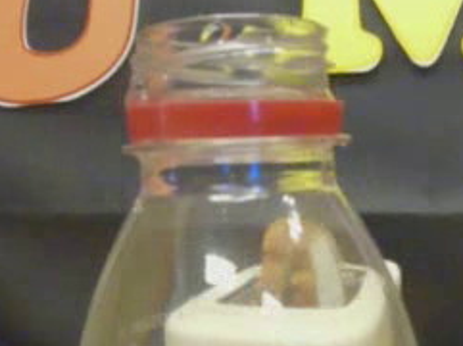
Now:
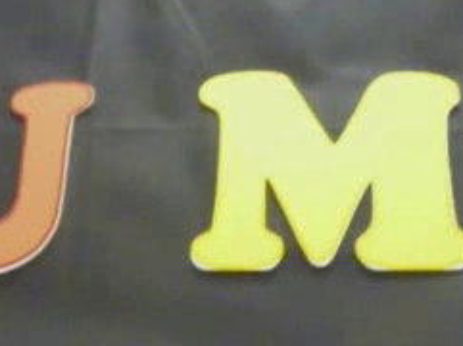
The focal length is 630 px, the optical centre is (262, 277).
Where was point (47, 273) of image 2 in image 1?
[122, 93]
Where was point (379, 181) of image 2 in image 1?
out of view
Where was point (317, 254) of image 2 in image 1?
[421, 53]
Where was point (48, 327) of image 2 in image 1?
[127, 154]
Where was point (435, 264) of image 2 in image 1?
out of view
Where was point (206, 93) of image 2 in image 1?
out of view
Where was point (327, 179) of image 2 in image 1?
out of view
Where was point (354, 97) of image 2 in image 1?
out of view
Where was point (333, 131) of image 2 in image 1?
out of view
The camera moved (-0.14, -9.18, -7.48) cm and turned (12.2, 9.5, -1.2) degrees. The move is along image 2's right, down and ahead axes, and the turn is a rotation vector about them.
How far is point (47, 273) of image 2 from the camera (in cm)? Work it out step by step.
Same point in image 1: (122, 93)
Lens distortion: too large to triangulate
Depth by eye: about 78.9 cm
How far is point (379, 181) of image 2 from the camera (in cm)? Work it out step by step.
Same point in image 1: out of view, so can't triangulate
Depth by eye: about 73.9 cm
